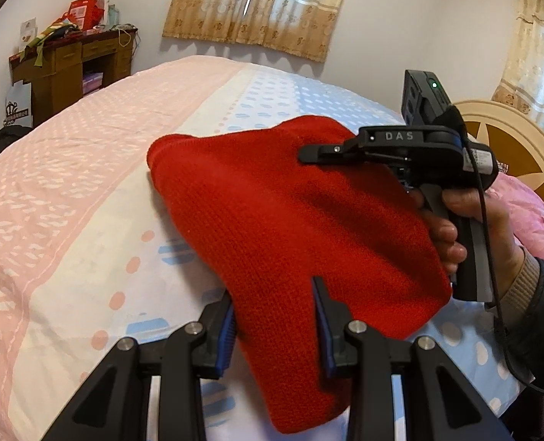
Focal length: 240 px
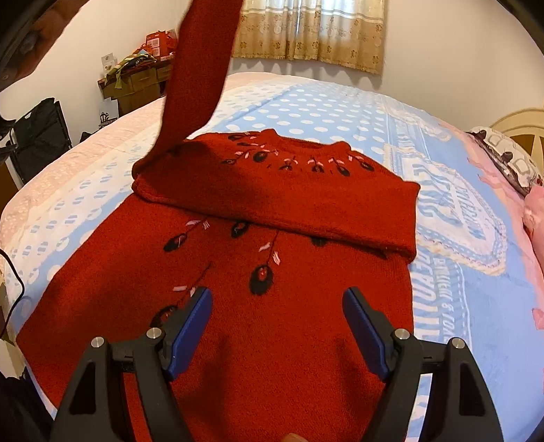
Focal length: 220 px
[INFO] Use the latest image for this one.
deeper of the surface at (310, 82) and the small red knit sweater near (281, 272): surface at (310, 82)
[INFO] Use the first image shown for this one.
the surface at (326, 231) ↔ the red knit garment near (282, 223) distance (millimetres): 35
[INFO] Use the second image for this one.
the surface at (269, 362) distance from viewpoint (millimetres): 123
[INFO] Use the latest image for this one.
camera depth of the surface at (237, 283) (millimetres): 170
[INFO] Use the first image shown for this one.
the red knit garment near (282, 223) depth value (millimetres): 117
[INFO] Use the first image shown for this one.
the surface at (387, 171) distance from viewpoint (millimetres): 147
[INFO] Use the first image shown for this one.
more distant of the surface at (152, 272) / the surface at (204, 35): surface at (204, 35)
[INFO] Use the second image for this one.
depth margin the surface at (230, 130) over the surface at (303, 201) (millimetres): 175
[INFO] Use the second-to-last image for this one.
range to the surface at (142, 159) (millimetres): 217
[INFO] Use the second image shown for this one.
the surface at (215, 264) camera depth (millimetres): 182
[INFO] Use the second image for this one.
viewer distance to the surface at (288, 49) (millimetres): 1317
